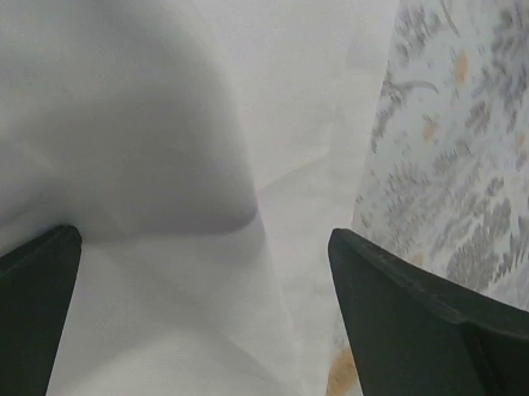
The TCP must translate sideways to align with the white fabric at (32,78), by 5 cm left.
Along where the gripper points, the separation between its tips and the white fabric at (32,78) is 2 cm.
